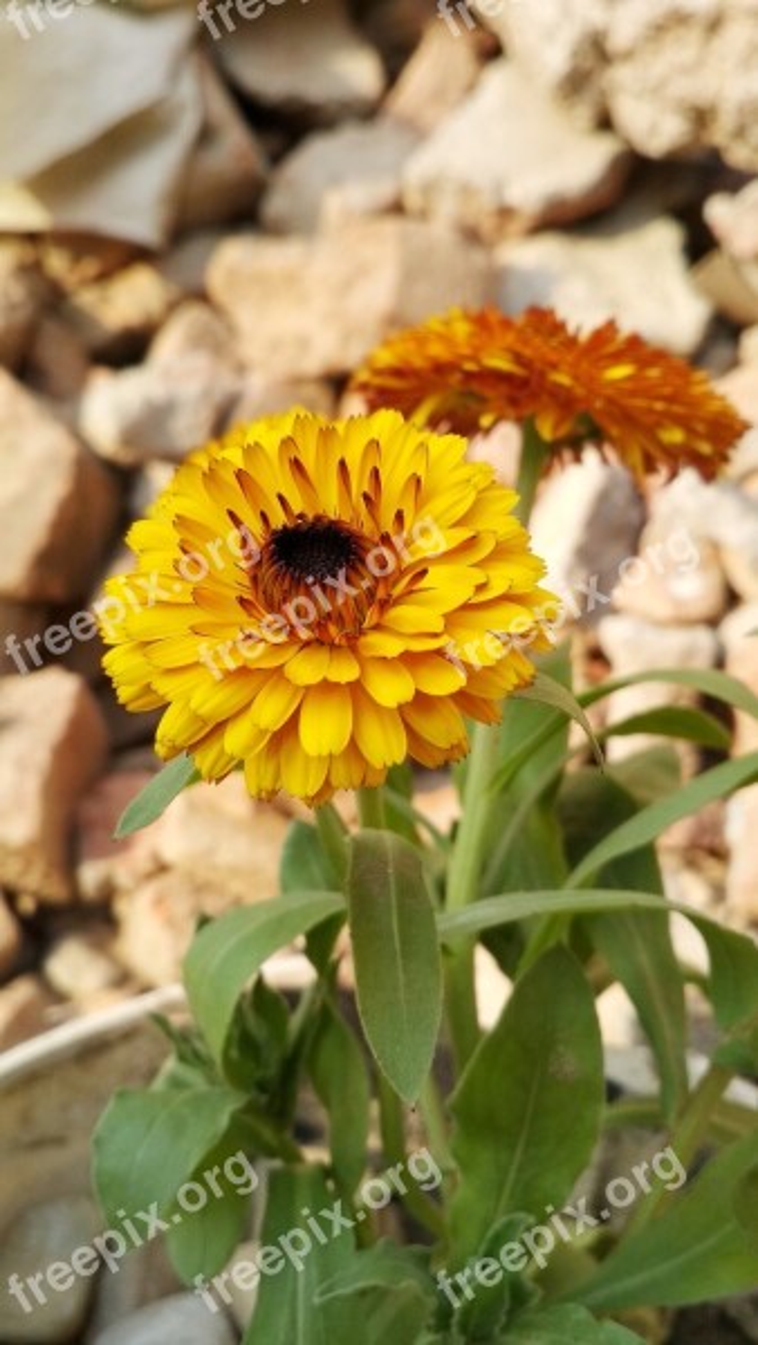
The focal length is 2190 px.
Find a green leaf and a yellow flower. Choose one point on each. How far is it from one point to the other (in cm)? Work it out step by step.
Green leaf: pixel (528, 1101), depth ≈ 32.6 cm
Yellow flower: pixel (326, 601), depth ≈ 27.0 cm
Difference in the image plane ≈ 7.8 cm
Depth difference = 32.6 - 27.0 = 5.6 cm
Total distance = √(difference in the image plane² + depth difference²) = √(7.8² + 5.6²) = 9.6 cm
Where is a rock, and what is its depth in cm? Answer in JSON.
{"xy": [339, 292], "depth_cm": 60.9}
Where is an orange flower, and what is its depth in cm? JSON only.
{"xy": [555, 386], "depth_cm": 31.9}
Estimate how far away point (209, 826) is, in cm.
53.4
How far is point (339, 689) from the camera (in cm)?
26.5
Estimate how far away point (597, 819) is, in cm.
37.5
